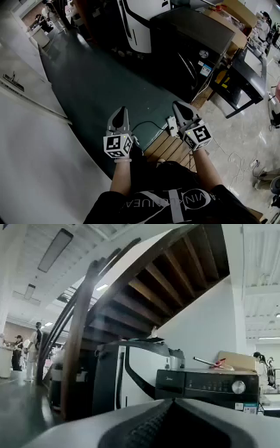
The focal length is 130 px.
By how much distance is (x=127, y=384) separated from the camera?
1.08 metres

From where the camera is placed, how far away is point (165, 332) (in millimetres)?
2450

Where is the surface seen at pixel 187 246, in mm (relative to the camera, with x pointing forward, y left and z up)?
(1331, -522, 1098)

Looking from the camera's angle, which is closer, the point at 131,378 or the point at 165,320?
the point at 131,378

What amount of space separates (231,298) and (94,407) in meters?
2.57

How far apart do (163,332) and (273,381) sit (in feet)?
9.18

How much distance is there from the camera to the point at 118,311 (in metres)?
2.01

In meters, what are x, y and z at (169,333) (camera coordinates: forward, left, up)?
(2.405, -0.543, 0.042)

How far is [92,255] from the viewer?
2.07 m

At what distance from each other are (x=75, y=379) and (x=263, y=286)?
3.99 m

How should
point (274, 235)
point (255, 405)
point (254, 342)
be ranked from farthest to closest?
point (254, 342) > point (274, 235) > point (255, 405)

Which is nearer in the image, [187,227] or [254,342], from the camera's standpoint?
[187,227]

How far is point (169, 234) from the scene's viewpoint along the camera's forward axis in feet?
4.17

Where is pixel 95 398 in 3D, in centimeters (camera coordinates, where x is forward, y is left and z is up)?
(123.5, 45.1, -60.5)

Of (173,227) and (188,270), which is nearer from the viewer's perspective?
(173,227)

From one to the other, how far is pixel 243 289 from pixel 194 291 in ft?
3.42

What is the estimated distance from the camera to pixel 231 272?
1.65m

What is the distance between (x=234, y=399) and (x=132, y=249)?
1.98 metres

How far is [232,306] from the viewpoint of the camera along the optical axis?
185.3 cm

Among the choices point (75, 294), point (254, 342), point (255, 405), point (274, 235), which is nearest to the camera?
point (255, 405)

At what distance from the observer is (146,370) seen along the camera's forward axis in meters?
1.07

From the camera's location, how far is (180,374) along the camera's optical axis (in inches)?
27.72

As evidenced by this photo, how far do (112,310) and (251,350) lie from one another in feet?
17.70
